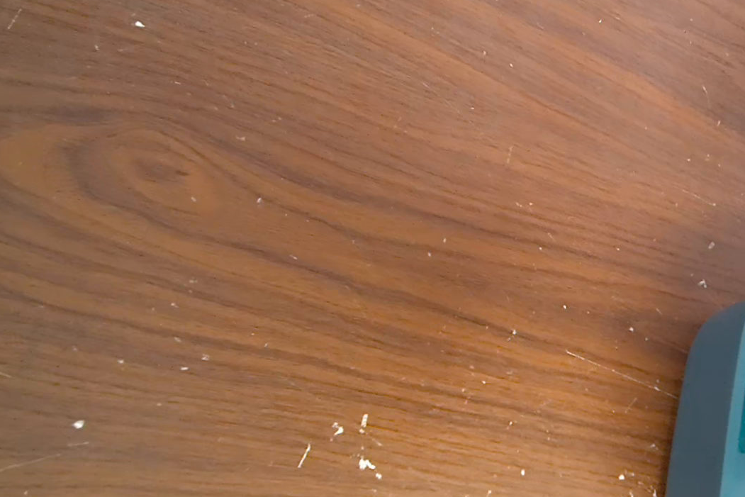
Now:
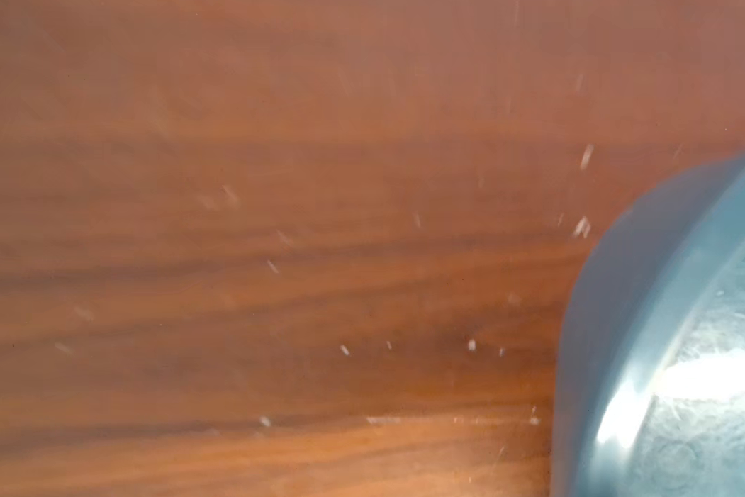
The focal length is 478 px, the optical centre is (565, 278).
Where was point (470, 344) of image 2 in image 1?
[630, 328]
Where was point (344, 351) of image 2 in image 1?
[564, 307]
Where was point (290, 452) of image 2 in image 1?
[522, 355]
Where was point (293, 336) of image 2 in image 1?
[541, 289]
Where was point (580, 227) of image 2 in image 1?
[701, 283]
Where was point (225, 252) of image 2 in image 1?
[520, 232]
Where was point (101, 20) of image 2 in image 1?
[498, 105]
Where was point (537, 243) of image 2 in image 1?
[675, 284]
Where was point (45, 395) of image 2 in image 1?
[417, 274]
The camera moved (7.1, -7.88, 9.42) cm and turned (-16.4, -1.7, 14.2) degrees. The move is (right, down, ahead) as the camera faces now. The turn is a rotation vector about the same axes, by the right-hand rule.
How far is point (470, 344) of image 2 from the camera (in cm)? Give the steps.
In image 1: (630, 328)
Lens distortion: small
With the camera's turn undone = (630, 328) rotated by (16.4, 1.7, -14.2) degrees = (639, 172)
Disparity in y = 172 − 344 = -172 px
Pixels from centre = 172 − 278 = -106 px
Depth = (focal length × move down − pixels from centre × move ahead) ÷ disparity = (478 × (-7.88) − (-106) × 9.42) ÷ (-172) = (-3766.64 − (-998.52)) ÷ (-172) = -2768.12 ÷ (-172) = 16.1 cm
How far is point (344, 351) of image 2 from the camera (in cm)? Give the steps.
In image 1: (564, 307)
Lens distortion: small
With the camera's turn undone = (564, 307) rotated by (16.4, 1.7, -14.2) degrees = (568, 167)
Disparity in x = 568 − 344 = 224 px
Pixels from centre = 568 − 565 = 3 px
Depth = (focal length × move right − pixels from centre × move ahead) ÷ disparity = (478 × 7.1 − 3 × 9.42) ÷ 224 = (3393.8 − 28.26) ÷ 224 = 3365.54 ÷ 224 = 15.0 cm
